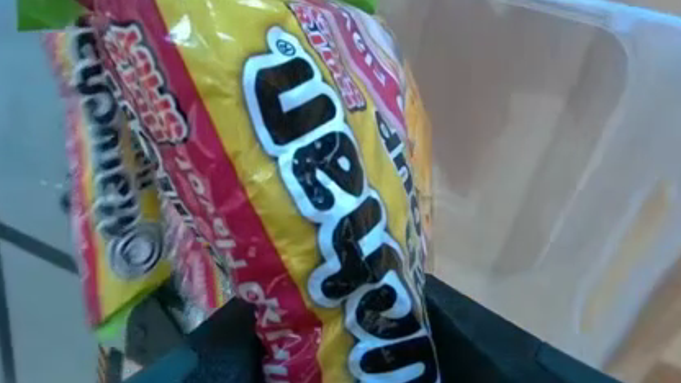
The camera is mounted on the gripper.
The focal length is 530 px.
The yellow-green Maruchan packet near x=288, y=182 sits 6.5 centimetres from the camera.
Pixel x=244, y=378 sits 6.7 centimetres from the camera.
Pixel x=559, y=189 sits 22.8 centimetres from the camera.
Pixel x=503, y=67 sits 21.8 centimetres from the camera.
